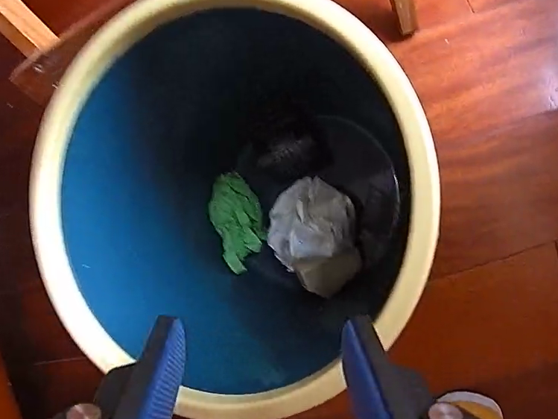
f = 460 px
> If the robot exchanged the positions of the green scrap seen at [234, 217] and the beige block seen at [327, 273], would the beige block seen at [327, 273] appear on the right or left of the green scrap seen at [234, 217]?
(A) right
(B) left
B
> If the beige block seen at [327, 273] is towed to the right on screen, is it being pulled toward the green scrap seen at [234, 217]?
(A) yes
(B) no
B
